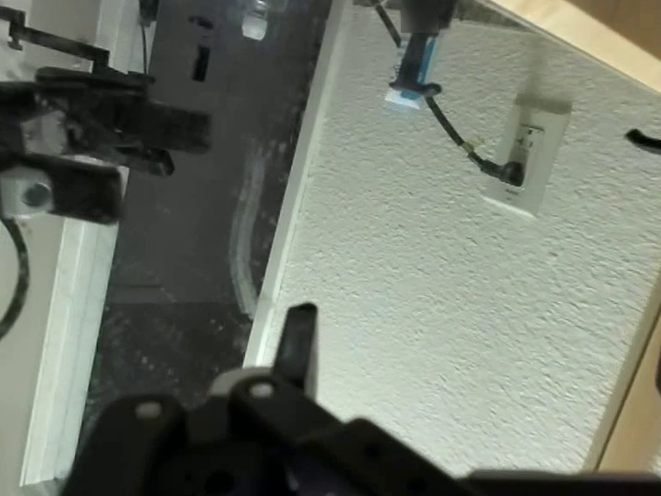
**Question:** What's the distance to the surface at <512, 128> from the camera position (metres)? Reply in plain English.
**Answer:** Relative to the camera, the surface at <512, 128> sits at a depth of 0.699 metres.

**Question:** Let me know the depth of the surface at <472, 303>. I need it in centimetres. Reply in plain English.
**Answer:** From the lens, the surface at <472, 303> is about 72.6 centimetres away.

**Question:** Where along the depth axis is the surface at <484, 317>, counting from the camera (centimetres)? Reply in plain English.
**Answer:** The camera is separated from the surface at <484, 317> by 71.3 centimetres.

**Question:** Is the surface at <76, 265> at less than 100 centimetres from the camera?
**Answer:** no

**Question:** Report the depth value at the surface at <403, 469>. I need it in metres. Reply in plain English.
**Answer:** The distance from the camera to the surface at <403, 469> is 0.086 metres.

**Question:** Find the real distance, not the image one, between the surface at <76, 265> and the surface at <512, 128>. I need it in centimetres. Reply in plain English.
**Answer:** The distance from the surface at <76, 265> to the surface at <512, 128> is 172.9 centimetres.

